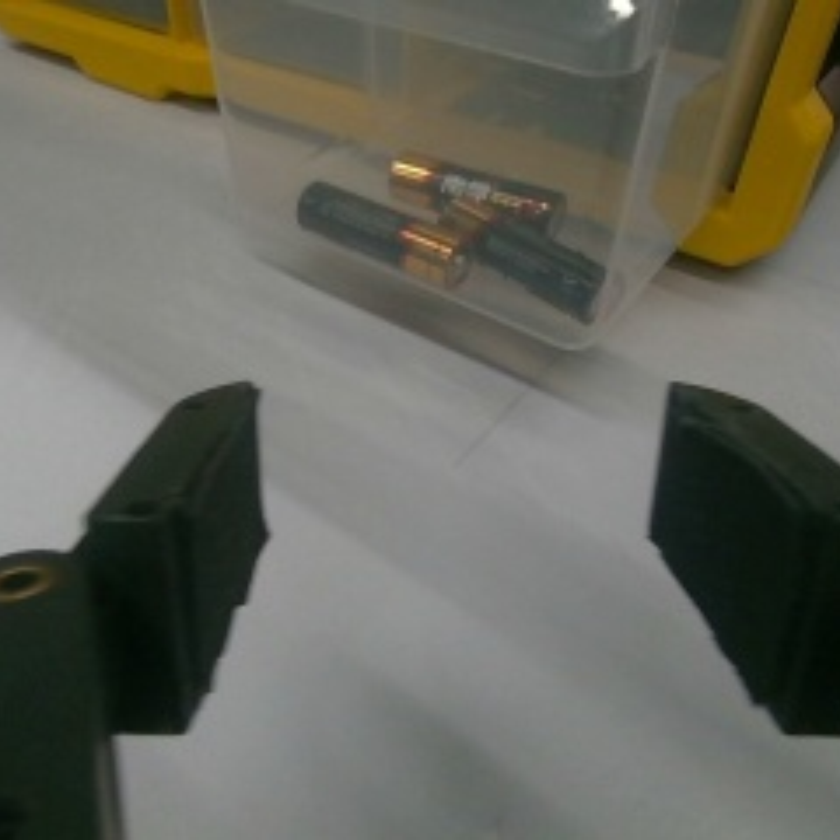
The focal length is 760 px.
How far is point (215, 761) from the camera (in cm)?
13.0
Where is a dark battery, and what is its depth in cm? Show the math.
Location: (544, 267)
Edges: (446, 212), (595, 295)
Size in pixels = sqrt((595 - 446)^2 + (295 - 212)^2) = 171 px
Physical size ≈ 4.0 cm
Distance = focal length * physical size / size in pixels = 760 * 4.0 / 171 = 17.8 cm
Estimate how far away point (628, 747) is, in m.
0.133
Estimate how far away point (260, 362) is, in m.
0.209
